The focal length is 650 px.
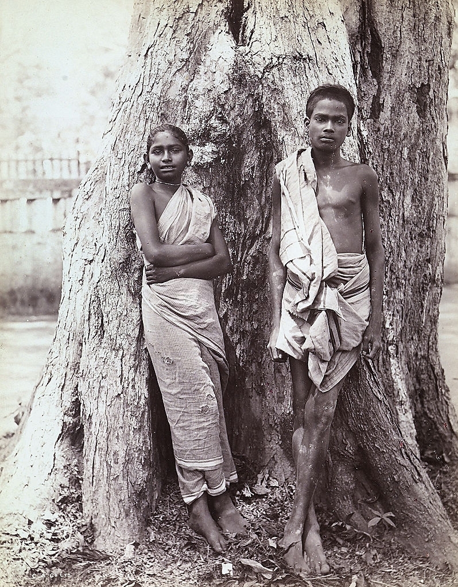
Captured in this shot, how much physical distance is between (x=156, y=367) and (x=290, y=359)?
0.74m

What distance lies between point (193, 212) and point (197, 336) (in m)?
0.69

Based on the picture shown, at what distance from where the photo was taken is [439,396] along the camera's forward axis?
405 cm

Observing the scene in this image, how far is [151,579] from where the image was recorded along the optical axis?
358 cm

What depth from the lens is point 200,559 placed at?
11.7 ft

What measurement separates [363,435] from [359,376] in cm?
34

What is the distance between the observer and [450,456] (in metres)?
4.07

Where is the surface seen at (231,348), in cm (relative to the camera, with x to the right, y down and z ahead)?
(1, 32, 383)

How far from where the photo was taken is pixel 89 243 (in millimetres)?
3732

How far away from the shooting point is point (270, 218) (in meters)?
3.73

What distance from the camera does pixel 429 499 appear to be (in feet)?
12.2

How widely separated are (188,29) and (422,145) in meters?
1.55

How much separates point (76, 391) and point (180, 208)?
1.26m

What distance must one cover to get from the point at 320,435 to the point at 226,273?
1.05 metres

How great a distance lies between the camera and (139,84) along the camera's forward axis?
144 inches

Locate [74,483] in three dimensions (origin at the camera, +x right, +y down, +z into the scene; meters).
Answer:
(-0.90, 1.12, 3.80)

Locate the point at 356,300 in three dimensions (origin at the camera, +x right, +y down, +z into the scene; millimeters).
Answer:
(687, 36, 3486)

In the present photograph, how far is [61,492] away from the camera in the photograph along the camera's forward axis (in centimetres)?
379
